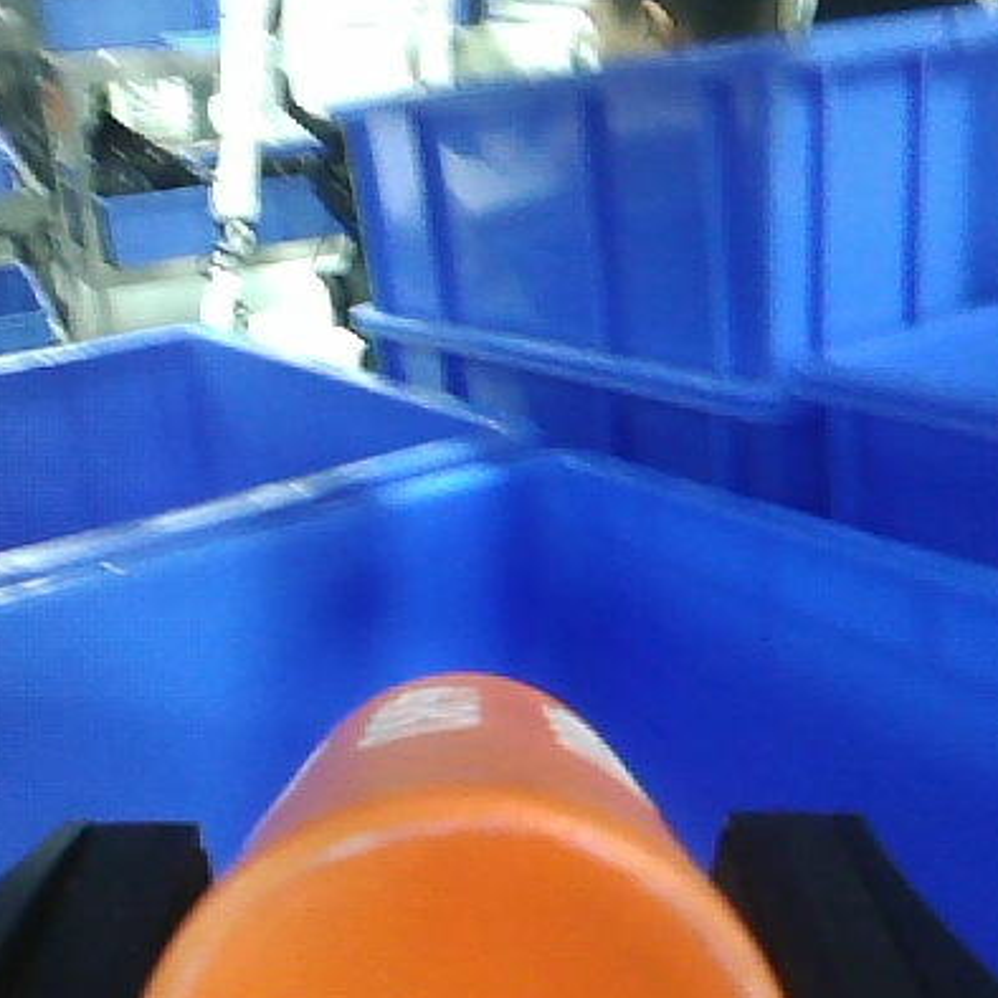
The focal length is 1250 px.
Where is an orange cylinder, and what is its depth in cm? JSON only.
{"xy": [464, 984], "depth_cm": 8.4}
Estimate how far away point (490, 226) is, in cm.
77.1
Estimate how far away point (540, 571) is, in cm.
53.3
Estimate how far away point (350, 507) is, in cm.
49.2
